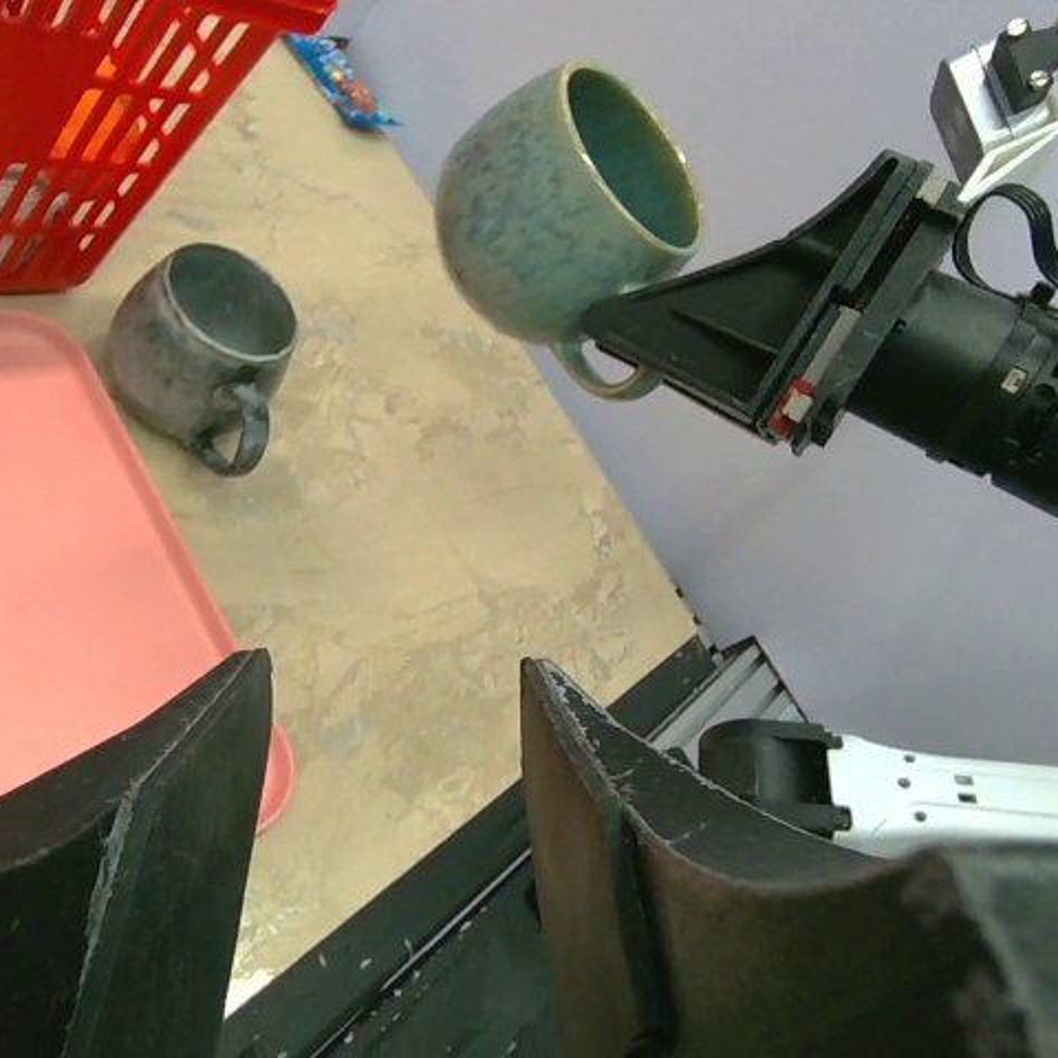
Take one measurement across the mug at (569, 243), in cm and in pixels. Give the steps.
Actual span ≈ 11.8 cm
Edges: (509, 334), (656, 116)
Span in pixels = sqrt((656 - 509)^2 + (334 - 116)^2) = 263 px
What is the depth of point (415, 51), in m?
0.85
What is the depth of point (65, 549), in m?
0.42
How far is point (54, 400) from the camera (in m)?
0.46
